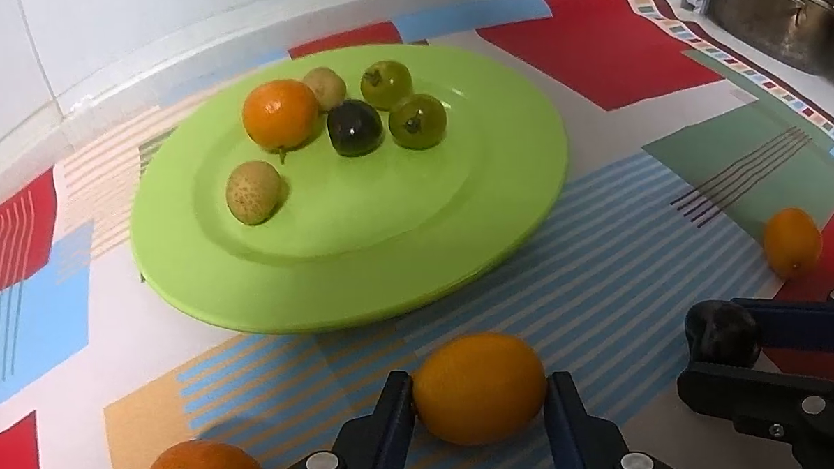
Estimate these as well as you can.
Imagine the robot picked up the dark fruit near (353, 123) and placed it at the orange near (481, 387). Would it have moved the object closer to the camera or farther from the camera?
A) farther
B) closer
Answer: B
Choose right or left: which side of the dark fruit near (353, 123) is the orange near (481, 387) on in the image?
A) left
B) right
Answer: B
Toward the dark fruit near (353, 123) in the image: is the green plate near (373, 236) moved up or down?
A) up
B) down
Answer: A
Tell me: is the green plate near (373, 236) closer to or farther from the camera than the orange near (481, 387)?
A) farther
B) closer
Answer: A
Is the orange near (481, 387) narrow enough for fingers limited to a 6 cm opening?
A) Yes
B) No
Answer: A
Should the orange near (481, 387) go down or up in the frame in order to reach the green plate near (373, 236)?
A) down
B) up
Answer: B
